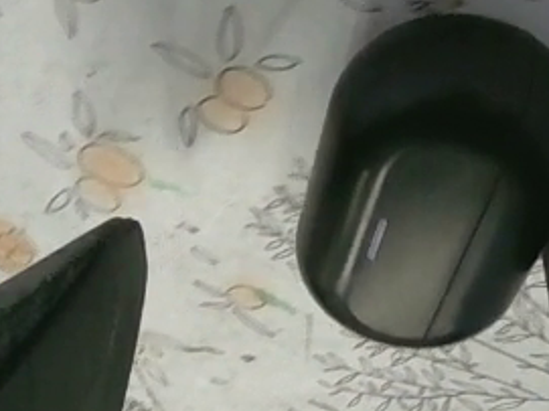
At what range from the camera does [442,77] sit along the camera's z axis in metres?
0.123

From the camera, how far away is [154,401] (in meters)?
0.237

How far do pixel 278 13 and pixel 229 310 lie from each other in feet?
0.270

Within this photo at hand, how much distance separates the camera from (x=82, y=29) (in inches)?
5.93

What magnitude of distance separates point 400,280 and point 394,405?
8.7 centimetres

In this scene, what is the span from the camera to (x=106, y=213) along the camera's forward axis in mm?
185

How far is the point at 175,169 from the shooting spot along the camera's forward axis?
171 mm

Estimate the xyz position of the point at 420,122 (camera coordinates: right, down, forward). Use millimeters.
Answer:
(21, -12, 122)

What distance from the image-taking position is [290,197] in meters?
0.169

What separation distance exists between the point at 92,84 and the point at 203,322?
69 millimetres

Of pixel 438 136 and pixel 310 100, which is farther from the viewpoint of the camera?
pixel 310 100

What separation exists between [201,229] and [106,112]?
33mm

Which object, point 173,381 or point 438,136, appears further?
point 173,381

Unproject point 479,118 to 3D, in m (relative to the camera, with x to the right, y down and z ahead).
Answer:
(0.029, -0.012, 0.120)

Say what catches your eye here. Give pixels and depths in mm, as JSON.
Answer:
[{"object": "dark rounded case", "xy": [434, 169], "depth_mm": 123}]

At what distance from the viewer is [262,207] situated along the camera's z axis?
17.3 cm

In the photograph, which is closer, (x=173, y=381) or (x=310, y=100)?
(x=310, y=100)

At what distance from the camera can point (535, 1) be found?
0.125 metres
